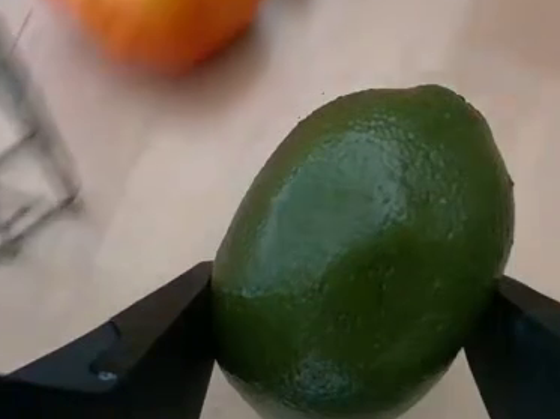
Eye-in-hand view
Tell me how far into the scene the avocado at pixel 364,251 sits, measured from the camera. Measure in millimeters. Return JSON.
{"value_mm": 76}
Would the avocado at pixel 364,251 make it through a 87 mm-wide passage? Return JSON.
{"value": true}
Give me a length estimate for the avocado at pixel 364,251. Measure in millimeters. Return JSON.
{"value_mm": 69}
